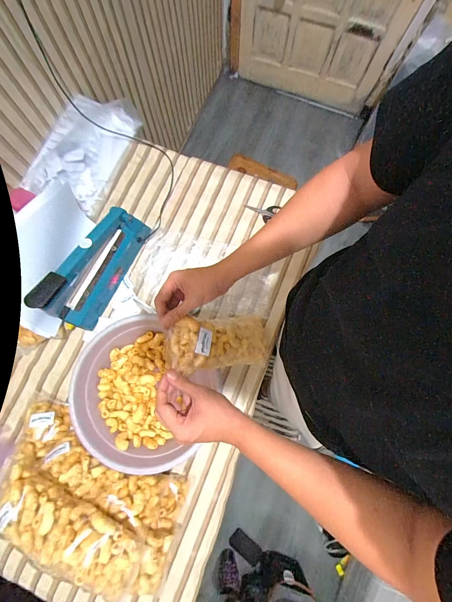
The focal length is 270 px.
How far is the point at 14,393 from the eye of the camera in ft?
2.124

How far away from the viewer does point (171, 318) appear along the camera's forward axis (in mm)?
455

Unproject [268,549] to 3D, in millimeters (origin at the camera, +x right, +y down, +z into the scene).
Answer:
(200, 1178, 1274)

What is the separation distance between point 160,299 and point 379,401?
36.5 centimetres

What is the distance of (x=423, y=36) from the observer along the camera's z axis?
1.312 meters

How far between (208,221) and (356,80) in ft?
5.350

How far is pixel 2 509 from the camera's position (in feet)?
1.443

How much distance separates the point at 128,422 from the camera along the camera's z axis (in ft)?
1.942

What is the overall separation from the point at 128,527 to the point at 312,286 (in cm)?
52.9

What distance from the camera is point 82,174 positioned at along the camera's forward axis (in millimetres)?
726

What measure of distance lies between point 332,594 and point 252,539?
38.3cm

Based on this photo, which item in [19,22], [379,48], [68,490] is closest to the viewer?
[68,490]

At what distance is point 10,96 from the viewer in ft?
2.123

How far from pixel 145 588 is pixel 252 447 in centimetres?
36.8

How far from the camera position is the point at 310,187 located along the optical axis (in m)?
0.417

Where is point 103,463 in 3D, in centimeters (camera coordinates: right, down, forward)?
(-23.8, 31.6, 52.1)

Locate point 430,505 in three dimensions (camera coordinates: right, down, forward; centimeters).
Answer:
(21.6, 21.7, 28.5)

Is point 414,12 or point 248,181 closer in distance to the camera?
point 248,181

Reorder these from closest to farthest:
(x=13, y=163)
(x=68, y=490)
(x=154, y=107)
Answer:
(x=68, y=490) → (x=13, y=163) → (x=154, y=107)

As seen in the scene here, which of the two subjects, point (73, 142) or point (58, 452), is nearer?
point (58, 452)

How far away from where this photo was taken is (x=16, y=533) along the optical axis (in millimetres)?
430

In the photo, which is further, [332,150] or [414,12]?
[332,150]

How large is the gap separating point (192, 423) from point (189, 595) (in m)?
0.500
